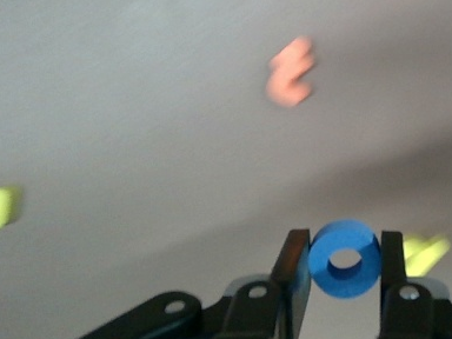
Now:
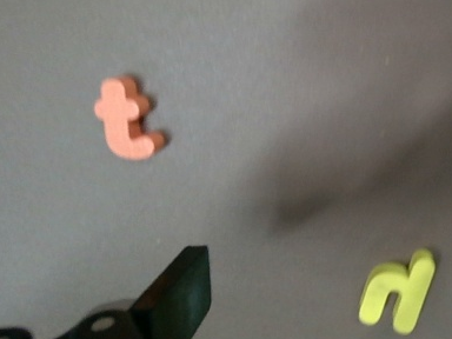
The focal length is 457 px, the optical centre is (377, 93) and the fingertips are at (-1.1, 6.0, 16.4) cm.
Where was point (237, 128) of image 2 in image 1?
[355, 97]
